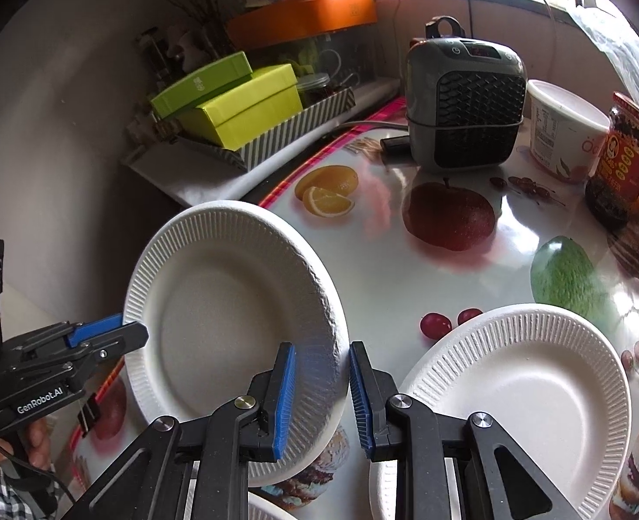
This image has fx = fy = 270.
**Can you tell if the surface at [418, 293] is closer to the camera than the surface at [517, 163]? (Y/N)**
Y

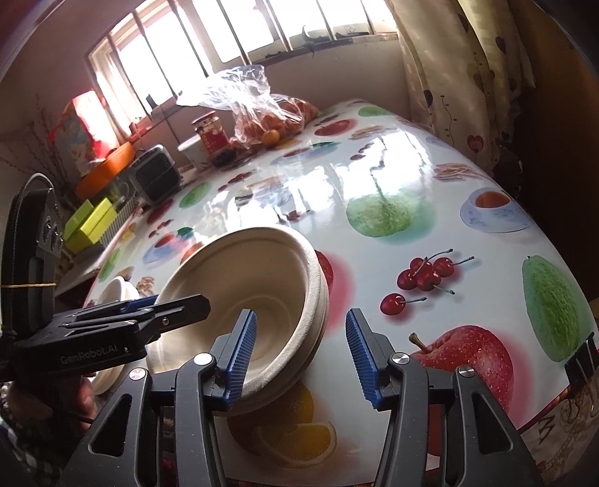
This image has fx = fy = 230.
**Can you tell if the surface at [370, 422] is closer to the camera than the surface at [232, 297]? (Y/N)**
Y

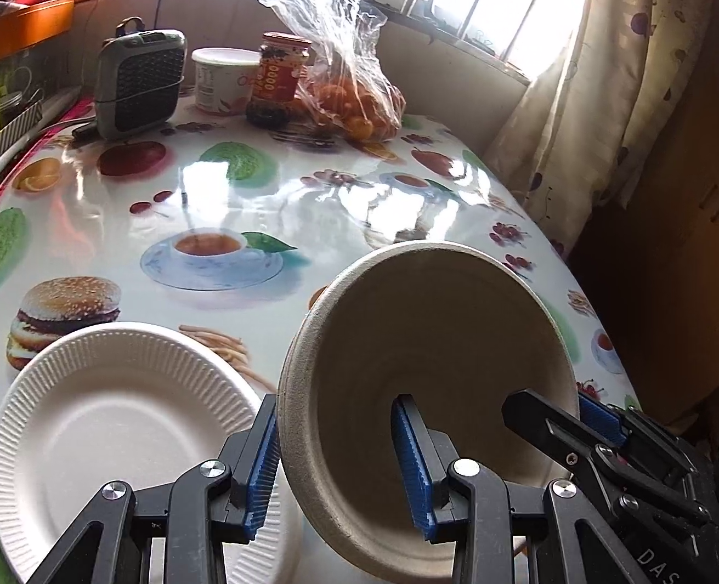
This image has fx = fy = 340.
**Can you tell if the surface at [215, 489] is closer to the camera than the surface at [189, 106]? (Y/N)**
Y

